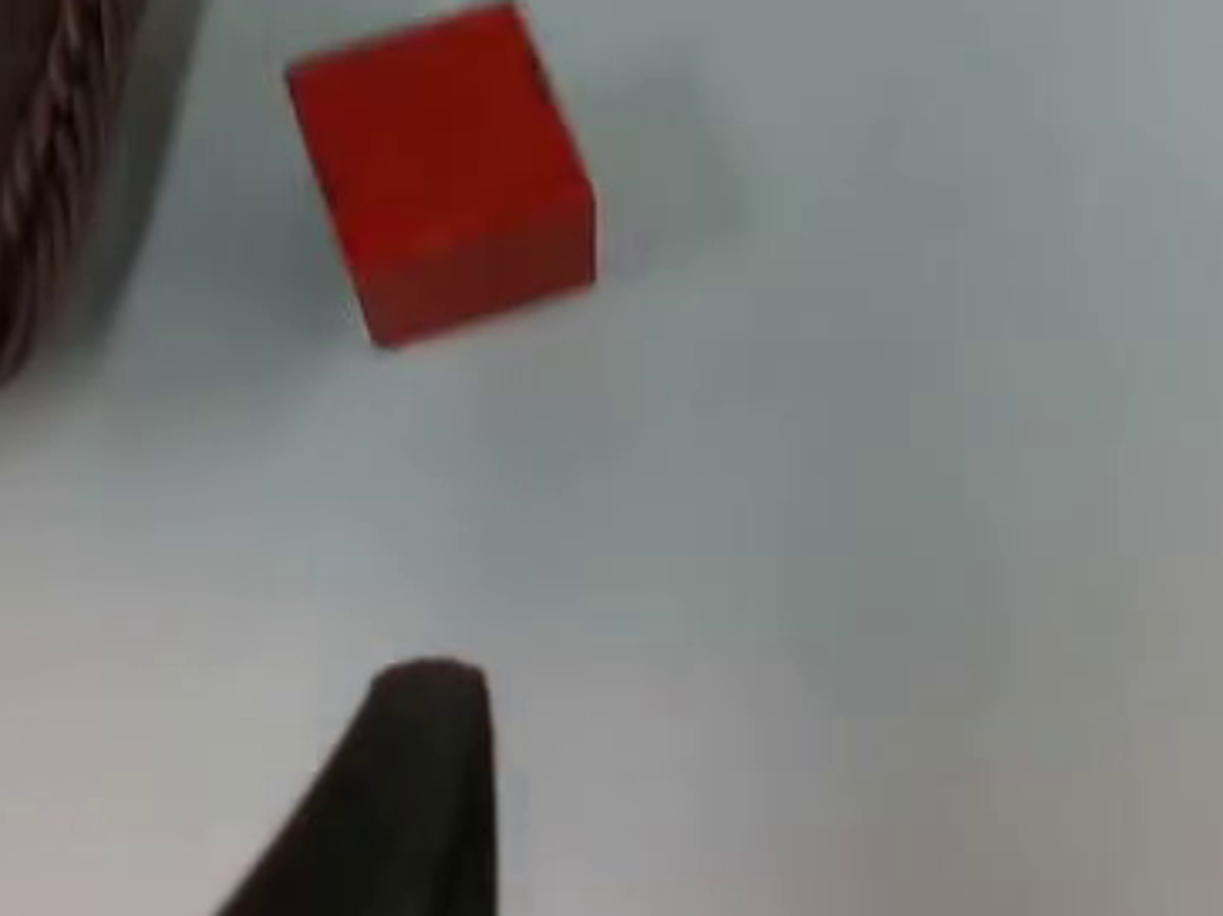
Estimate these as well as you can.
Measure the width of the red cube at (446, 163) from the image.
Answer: 0.048 m
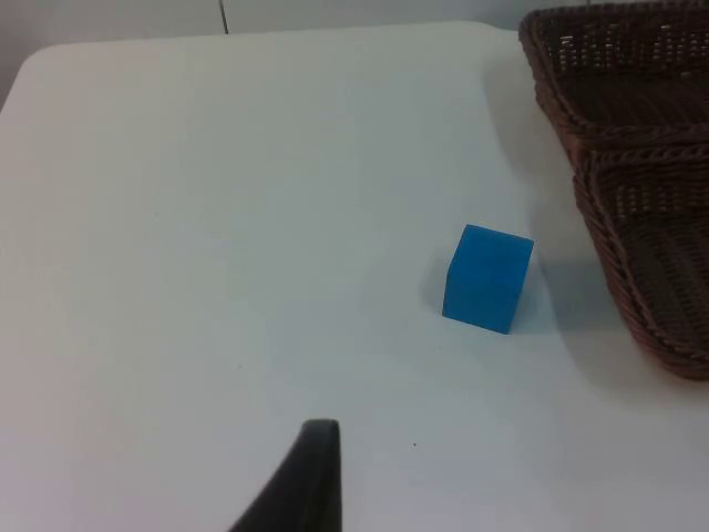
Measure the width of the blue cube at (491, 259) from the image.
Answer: 0.049 m
